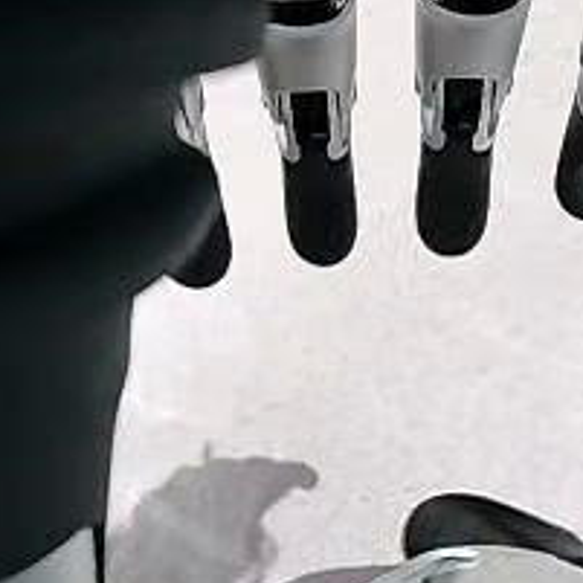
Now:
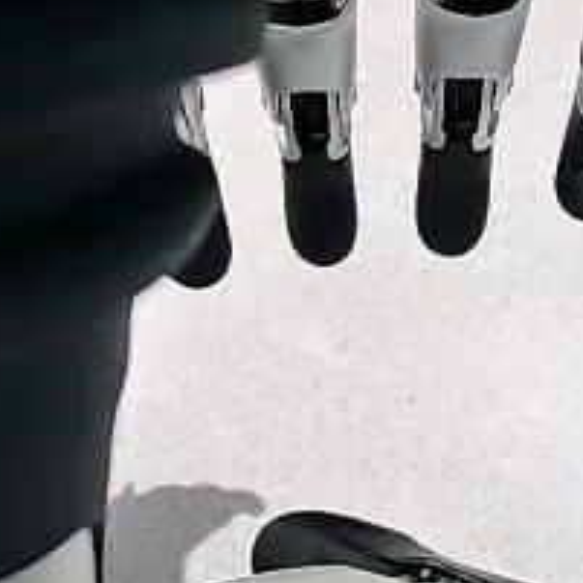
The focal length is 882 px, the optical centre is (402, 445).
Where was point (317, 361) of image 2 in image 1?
[496, 356]
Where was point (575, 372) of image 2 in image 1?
out of view
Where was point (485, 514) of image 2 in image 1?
out of view
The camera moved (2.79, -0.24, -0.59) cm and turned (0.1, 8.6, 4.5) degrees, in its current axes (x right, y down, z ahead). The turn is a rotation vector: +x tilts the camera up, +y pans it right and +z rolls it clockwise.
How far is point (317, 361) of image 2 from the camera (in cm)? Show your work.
In image 1: (496, 356)
Lens distortion: small
Without the rotation = (496, 356) rotated by (-0.1, -8.6, -4.5) degrees = (356, 356)
Shift in x = 356 − 317 = 39 px
Pixels from centre = 356 − 402 = -46 px
Depth = (focal length × move right − pixels from centre × move ahead) / shift = (882 × 2.79 − (-46) × (-0.59)) / 39 = (2460.78 − 27.14) / 39 = 2433.64 / 39 = 62.4 cm
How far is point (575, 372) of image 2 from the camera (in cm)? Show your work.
In image 1: out of view, so can't triangulate
Depth by eye ≈ 58.1 cm
